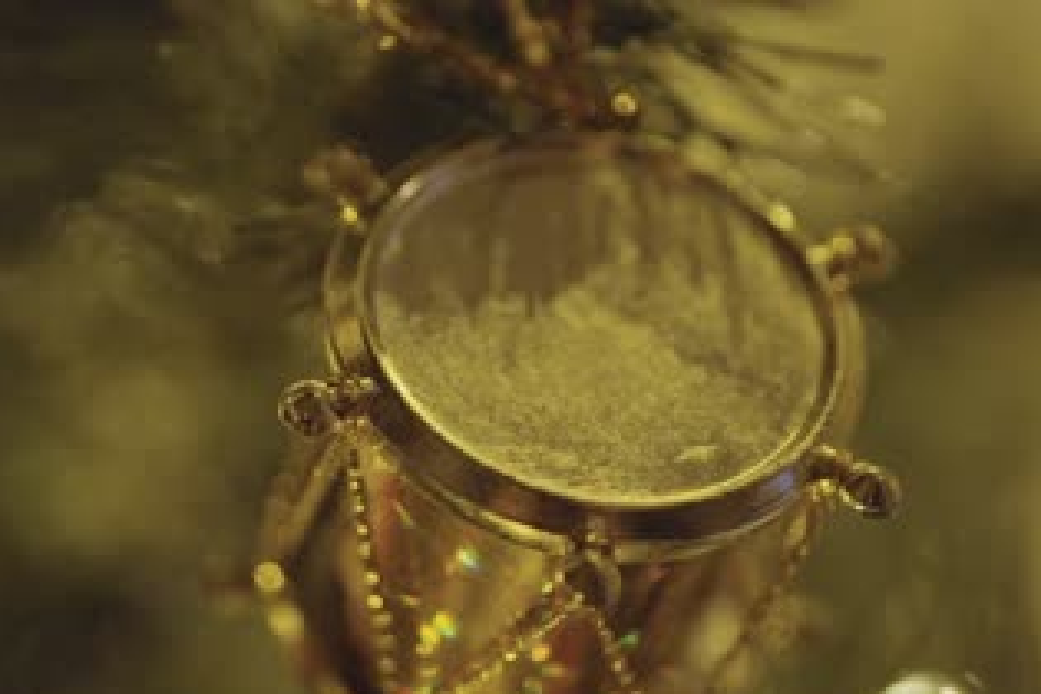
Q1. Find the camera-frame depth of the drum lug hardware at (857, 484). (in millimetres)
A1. Approx. 202 millimetres.

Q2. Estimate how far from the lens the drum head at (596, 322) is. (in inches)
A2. Approx. 8.2 inches.

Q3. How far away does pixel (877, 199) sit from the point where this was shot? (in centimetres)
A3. Approx. 24.5 centimetres.

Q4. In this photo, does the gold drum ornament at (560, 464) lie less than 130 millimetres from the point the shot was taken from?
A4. No.

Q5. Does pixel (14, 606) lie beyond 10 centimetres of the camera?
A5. Yes.

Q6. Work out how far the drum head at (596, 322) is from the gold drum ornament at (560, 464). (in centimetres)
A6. Approx. 1.5 centimetres.

